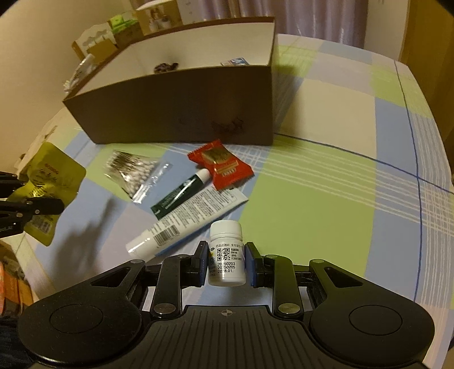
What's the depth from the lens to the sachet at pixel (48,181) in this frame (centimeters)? 17.5 centimeters
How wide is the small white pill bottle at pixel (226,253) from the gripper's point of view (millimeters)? 21 millimeters
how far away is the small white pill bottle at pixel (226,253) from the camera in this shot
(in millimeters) 126 millimeters
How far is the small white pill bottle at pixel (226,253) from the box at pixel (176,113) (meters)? 0.202 meters
